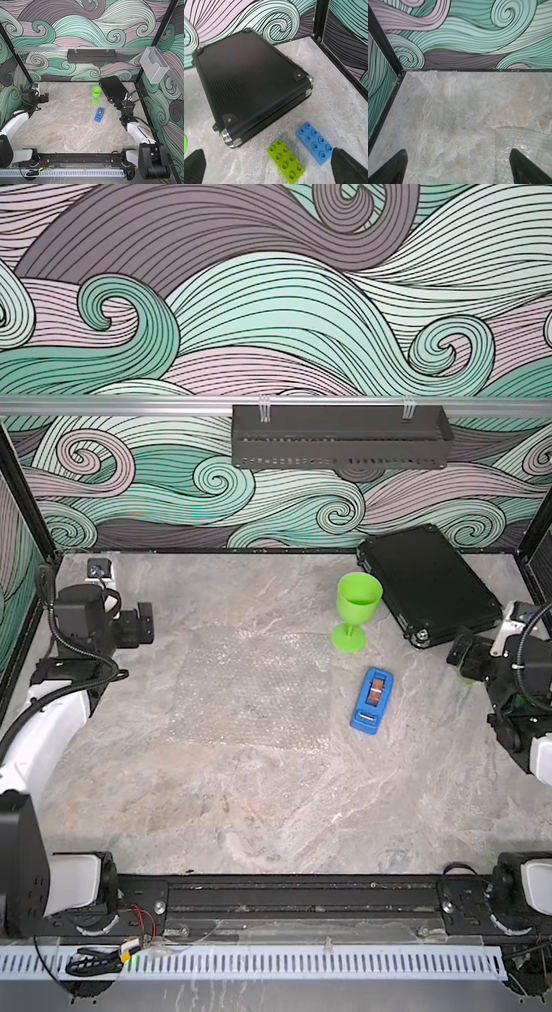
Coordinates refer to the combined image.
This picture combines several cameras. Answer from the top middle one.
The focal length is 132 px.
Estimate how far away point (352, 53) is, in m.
0.39
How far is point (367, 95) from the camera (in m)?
0.34
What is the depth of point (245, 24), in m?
0.45
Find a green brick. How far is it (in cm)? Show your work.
Position in the image: (287, 162)
Edge pixels: (278, 168), (294, 155)
Apparent span = √((294 - 278)² + (168 - 155)²) = 21 px
Real span ≈ 3.3 cm
Distance from the camera = focal length × real span / apparent span = 132 × 3.3 / 21 = 20.7 cm
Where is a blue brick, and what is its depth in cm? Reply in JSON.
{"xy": [314, 143], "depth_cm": 23.6}
